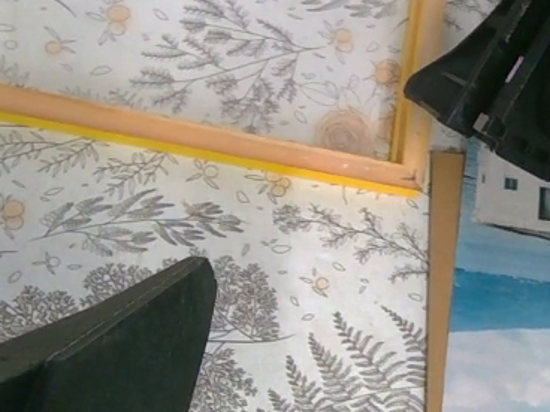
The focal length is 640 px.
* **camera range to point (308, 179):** 401 millimeters
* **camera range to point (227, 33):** 417 millimeters
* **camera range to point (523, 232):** 400 millimeters
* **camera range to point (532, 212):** 403 millimeters
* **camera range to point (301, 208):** 397 millimeters
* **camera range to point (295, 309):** 384 millimeters
